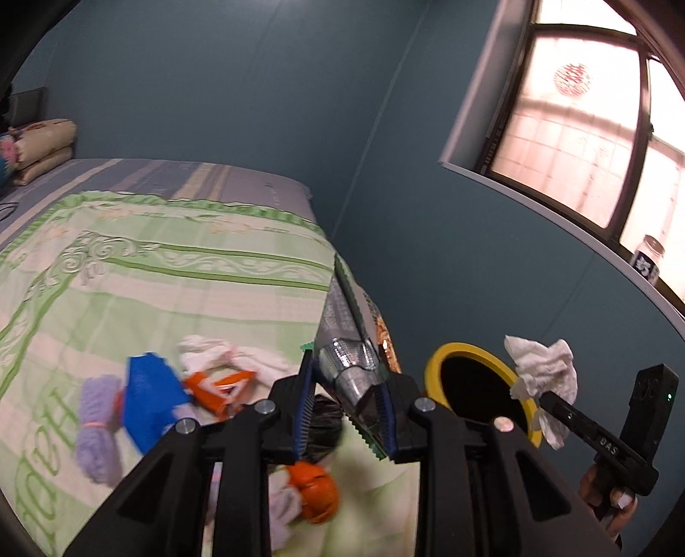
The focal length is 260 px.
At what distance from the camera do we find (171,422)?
19.4 centimetres

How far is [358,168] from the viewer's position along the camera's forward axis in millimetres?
1583

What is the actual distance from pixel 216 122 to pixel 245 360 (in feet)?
5.021

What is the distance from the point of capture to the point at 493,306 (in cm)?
62.0

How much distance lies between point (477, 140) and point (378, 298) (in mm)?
822

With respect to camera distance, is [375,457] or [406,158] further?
[406,158]

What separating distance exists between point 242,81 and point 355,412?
1702mm

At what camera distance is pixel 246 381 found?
0.280m

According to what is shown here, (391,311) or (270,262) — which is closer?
(270,262)

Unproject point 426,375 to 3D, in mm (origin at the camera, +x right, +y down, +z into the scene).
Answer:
(135, 136, 393)

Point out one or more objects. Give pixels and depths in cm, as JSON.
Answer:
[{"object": "green patterned bedspread", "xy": [180, 274], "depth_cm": 41.9}, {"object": "orange wrapper", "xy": [223, 390], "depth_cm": 24.9}, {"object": "silver foil snack wrapper", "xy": [347, 343], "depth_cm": 11.1}, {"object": "blue carton", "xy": [148, 399], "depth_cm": 19.2}]

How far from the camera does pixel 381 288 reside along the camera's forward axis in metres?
1.167

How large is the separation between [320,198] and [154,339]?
4.998 feet

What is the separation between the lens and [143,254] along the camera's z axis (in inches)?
16.61

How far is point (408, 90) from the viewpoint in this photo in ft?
3.630

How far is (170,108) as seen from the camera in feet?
3.379

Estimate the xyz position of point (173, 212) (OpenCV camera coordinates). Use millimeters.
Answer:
(-454, -212, 580)

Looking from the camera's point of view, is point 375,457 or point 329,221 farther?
point 329,221
